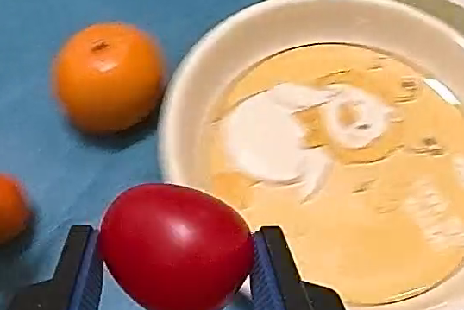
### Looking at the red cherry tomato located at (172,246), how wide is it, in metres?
Roughly 0.032m

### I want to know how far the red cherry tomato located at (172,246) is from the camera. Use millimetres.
Roughly 102mm

